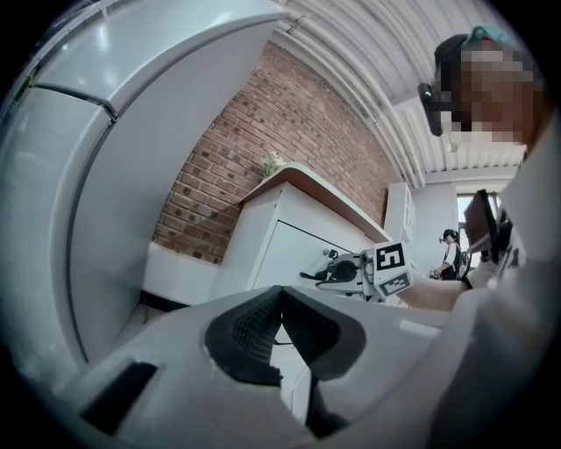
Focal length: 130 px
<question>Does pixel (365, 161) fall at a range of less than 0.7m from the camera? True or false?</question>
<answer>false</answer>
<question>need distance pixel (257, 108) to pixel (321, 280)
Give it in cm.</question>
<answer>They're about 108.0cm apart.</answer>
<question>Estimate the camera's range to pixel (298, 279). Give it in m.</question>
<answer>0.282m, roughly.</answer>
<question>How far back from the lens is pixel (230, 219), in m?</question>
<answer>The depth is 0.729m.</answer>
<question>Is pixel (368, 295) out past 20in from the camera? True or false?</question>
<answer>false</answer>
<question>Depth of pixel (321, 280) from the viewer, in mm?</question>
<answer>Depth: 292mm.</answer>
